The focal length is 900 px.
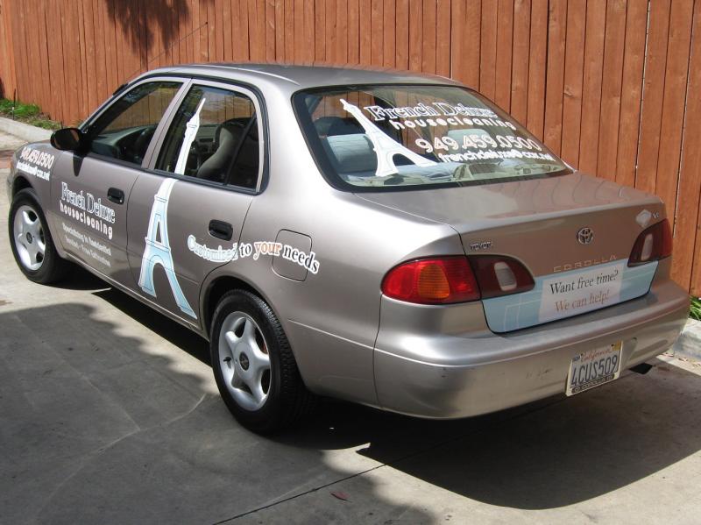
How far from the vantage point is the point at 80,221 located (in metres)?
5.50

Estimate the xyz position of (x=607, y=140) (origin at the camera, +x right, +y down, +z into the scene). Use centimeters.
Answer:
(176, -83, 612)

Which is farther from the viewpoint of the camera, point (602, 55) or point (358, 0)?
point (358, 0)

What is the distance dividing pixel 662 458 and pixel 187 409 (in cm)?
228

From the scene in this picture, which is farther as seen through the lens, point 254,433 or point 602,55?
point 602,55

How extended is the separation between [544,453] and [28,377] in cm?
271

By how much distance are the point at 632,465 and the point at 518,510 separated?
728mm

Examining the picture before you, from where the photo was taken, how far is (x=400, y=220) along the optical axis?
3.43 metres

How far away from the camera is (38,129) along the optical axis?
12273mm

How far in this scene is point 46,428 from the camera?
4219mm

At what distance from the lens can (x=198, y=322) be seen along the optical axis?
452cm

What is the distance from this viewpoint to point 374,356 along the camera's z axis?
11.3 ft

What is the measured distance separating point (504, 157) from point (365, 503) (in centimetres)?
177

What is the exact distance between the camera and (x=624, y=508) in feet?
12.0

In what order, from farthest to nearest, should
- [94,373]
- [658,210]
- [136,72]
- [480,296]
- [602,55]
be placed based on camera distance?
[136,72], [602,55], [94,373], [658,210], [480,296]

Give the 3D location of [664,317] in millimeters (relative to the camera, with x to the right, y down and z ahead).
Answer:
(1388, 244, 3961)

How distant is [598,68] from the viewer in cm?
609

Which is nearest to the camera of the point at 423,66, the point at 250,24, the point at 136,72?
the point at 423,66

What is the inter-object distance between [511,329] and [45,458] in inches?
82.7

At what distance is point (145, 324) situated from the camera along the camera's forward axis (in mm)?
5691

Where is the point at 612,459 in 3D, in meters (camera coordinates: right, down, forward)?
(1.20, 0.90, 4.09)

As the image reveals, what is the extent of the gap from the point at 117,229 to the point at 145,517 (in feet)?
6.64

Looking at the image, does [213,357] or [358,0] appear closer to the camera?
[213,357]
